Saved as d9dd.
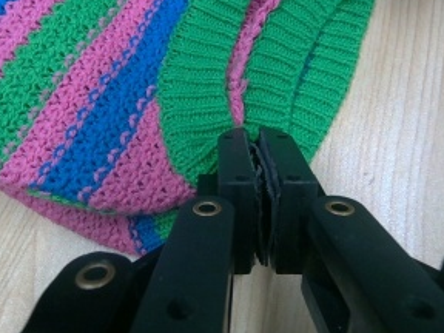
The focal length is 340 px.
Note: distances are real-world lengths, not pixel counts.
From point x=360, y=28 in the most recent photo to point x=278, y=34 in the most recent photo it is 3.1 cm.
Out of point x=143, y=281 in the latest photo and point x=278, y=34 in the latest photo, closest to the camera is point x=143, y=281 in the latest photo.
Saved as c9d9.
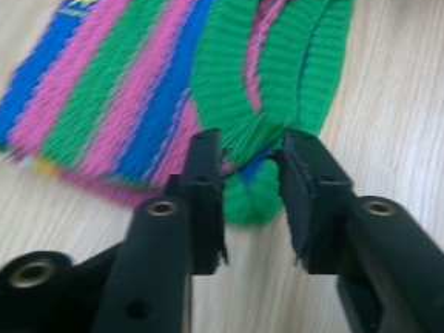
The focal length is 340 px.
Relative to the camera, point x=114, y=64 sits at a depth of 16.8 cm.
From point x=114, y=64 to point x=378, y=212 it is 14.3 cm.
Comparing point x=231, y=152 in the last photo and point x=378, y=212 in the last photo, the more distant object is point x=231, y=152 in the last photo.
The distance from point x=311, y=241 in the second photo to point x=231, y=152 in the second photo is 5.4 cm.
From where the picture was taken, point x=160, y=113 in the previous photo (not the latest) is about 10.0 cm away.
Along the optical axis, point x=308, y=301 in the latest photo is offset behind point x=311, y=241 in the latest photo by 3.9 cm.
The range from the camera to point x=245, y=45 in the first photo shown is 11.2 cm.
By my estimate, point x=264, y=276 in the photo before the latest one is 10.4 cm from the camera.
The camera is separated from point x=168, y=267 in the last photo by 5.9 cm.
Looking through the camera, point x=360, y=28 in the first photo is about 11.9 cm away.
